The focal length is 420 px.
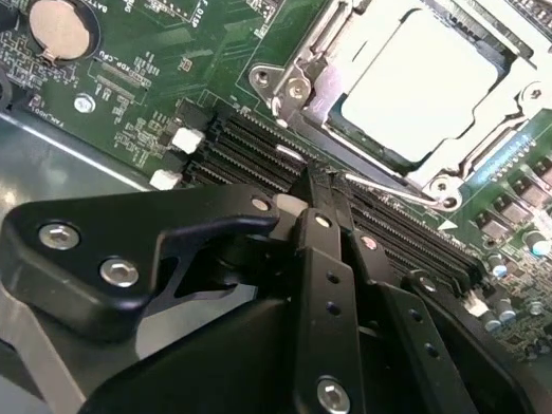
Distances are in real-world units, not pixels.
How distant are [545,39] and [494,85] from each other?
0.021 m

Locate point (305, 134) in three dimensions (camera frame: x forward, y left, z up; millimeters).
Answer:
(161, -11, 28)

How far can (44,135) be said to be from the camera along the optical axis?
0.167m

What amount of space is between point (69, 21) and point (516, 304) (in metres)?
0.231

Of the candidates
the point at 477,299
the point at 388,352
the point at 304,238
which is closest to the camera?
the point at 388,352

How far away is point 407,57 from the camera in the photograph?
5.42 inches

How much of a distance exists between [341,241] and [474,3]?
0.288 ft

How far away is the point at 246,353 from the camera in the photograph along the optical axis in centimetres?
7.1

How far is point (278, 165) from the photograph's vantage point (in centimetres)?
17.1

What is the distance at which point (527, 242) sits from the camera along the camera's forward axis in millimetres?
181

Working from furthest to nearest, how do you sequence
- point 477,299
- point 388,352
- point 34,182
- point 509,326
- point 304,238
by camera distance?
point 509,326, point 477,299, point 34,182, point 304,238, point 388,352

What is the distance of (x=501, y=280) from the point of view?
0.198 meters

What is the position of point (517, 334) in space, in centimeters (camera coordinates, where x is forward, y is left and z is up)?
(21.9, -13.1, -6.9)

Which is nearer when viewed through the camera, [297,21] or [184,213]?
[184,213]

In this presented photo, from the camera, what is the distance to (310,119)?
157 millimetres

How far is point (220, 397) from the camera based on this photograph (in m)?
0.062

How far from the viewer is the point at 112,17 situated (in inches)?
5.74

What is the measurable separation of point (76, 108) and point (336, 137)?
0.100 metres

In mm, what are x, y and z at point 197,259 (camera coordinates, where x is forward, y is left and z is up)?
(105, 20, -13)

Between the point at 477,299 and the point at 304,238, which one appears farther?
the point at 477,299

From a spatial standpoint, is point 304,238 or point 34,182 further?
point 34,182

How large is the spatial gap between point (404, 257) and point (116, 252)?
148 mm

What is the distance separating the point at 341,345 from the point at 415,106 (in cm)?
10.3
